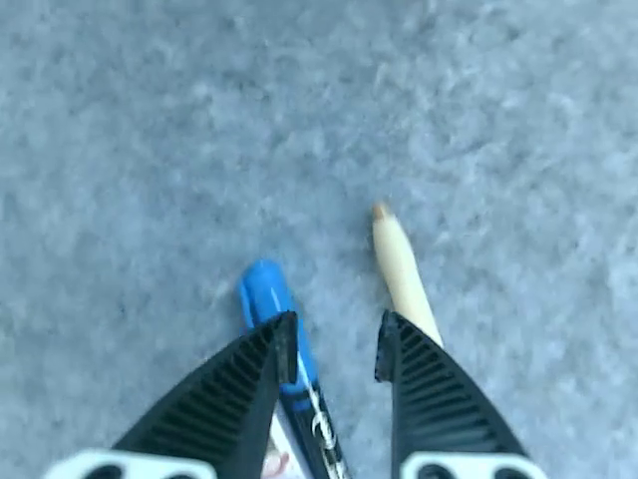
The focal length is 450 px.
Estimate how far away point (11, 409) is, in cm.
15.3
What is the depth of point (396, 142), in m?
0.143
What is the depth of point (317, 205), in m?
0.145
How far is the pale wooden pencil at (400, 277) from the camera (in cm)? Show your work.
True span ≈ 1.0 cm
Opposite edges: (386, 282), (417, 272)
Apparent span = √((417 − 386)² + (282 − 272)²) = 33 px
Distance from the camera = focal length × true span ÷ apparent span = 450 × 1.0 ÷ 33 = 13.6 cm
